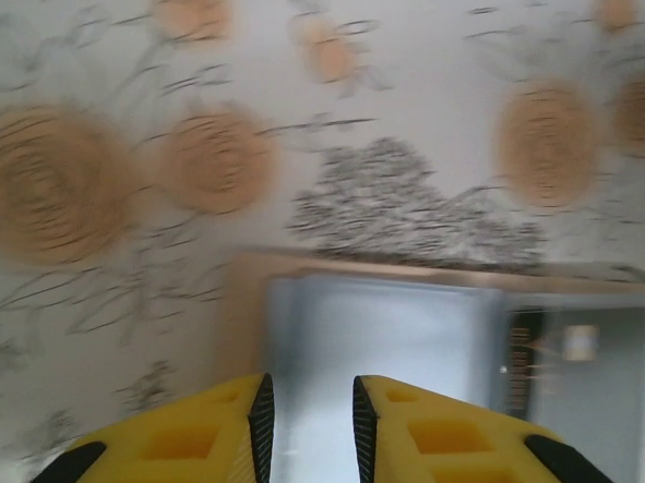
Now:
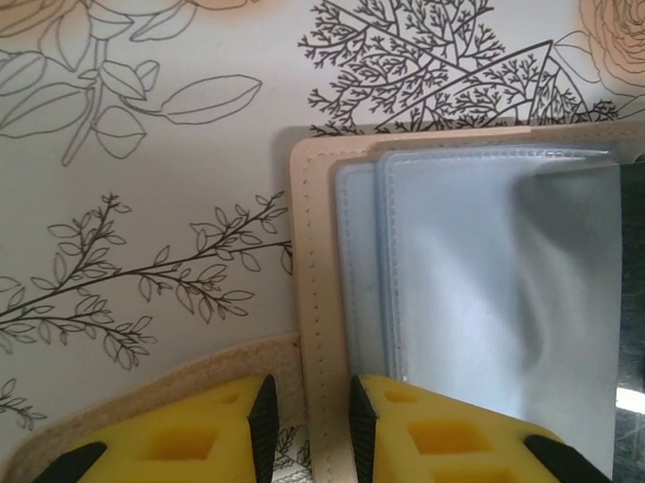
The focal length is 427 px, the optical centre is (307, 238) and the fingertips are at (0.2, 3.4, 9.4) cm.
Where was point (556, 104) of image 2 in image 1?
[486, 232]
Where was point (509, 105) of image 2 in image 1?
[450, 240]
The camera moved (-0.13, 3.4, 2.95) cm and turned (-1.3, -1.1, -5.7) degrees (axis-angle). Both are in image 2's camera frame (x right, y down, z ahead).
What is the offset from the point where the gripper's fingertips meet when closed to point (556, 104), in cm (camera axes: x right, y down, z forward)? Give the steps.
Same point in image 1: (486, 232)
Lens distortion: small
Corrected for the turn = (486, 232) rotated by (1.3, 1.1, 5.7) degrees = (496, 241)
Shift in y = 241 − 104 = 137 px
Pixels from centre = 241 − 238 = 3 px
Depth = (focal length × move down − pixels from centre × move ahead) / shift = (427 × 3.4 − 3 × 2.95) / 137 = (1451.8 − 8.85) / 137 = 1442.95 / 137 = 10.5 cm
Right of the camera = (x − centre x) × depth / focal length = (556 − 307) × 10.5 / 427 = 6.1 cm
Down from the camera = (y − centre y) × depth / focal length = (104 − 238) × 10.5 / 427 = -3.3 cm
Offset = (right, down, depth) − fingertips = (6.1, -3.3, 10.5) − (0.2, 3.4, 9.4) = (5.9, -6.7, 1.1) cm
If I closed now, would that point be between the fingertips? no
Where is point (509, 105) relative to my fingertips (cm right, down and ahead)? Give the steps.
Same point in image 1: (450, 240)
Lens distortion: small
Corrected for the turn = (450, 240) rotated by (1.3, 1.1, 5.7) degrees = (459, 245)
Shift in y = 245 − 105 = 140 px
Pixels from centre = 245 − 238 = 7 px
Depth = (focal length × move down − pixels from centre × move ahead) / shift = (427 × 3.4 − 7 × 2.95) / 140 = (1451.8 − 20.65) / 140 = 1431.15 / 140 = 10.2 cm
Right of the camera = (x − centre x) × depth / focal length = (509 − 307) × 10.2 / 427 = 4.8 cm
Down from the camera = (y − centre y) × depth / focal length = (105 − 238) × 10.2 / 427 = -3.2 cm
Offset = (right, down, depth) − fingertips = (4.8, -3.2, 10.2) − (0.2, 3.4, 9.4) = (4.6, -6.6, 0.8) cm
If I closed now, would that point be between the fingertips? no
